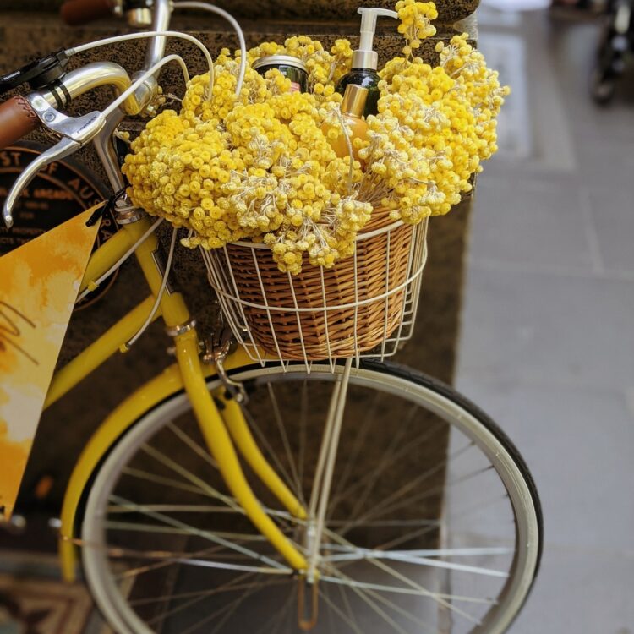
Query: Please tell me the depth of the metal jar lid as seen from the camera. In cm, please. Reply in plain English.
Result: The metal jar lid sits about 145cm away.
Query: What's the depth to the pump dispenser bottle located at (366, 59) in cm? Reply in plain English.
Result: Maybe 144cm.
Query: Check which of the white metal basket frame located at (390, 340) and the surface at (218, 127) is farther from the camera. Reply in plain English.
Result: Probably the white metal basket frame located at (390, 340).
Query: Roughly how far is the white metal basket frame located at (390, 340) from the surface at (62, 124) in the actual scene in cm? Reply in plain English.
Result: Just about 55cm.
